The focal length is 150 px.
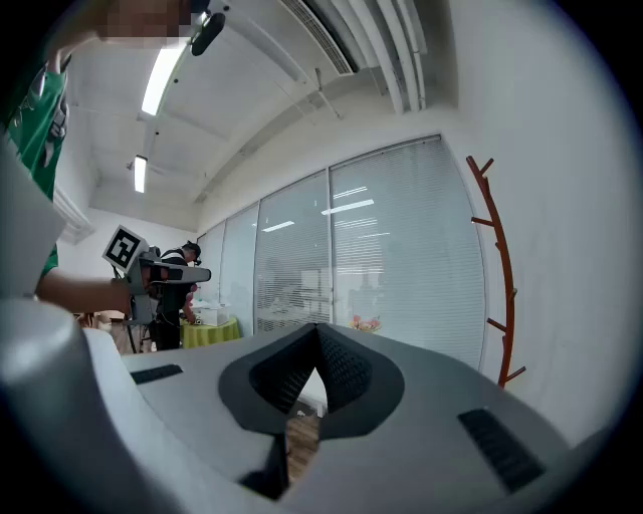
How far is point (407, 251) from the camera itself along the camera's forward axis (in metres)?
0.966

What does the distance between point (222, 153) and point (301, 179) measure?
2021mm

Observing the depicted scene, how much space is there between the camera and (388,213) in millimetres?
1080

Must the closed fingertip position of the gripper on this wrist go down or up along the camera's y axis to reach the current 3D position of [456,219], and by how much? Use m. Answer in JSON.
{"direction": "up", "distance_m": 0.275}

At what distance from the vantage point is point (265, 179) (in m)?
2.087

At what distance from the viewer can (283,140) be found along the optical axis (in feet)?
6.720

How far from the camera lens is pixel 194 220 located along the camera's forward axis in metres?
3.855

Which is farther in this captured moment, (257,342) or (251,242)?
(251,242)

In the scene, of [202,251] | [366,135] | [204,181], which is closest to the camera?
[366,135]

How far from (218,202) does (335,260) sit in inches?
133.44

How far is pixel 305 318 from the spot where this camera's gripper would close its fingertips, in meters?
1.348

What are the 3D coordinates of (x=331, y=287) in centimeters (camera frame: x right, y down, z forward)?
(9.8, 29.1, 122.1)

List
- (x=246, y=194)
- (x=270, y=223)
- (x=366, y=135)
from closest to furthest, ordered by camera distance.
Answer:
1. (x=366, y=135)
2. (x=270, y=223)
3. (x=246, y=194)

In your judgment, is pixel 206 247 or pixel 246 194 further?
pixel 206 247

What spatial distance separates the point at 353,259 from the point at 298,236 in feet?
2.076

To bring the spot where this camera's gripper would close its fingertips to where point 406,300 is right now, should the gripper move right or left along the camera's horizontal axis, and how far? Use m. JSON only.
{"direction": "right", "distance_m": 0.596}

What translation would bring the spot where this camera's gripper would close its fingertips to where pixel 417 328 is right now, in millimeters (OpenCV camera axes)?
(658, 454, 730)

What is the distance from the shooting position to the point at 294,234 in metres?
1.572

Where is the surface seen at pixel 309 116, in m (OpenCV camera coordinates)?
(-0.129, -1.919, 1.719)

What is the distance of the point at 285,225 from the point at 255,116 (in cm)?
183.7

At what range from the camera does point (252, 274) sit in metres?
1.871

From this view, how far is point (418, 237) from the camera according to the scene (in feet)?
3.072

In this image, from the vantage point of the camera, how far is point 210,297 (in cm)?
264.2

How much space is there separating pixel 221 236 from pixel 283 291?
2.098 m

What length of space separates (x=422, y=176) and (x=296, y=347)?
136.1 cm

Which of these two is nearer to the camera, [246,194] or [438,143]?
[438,143]

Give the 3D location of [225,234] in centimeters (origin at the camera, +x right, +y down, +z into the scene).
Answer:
(-177.4, -34.0, 260.2)
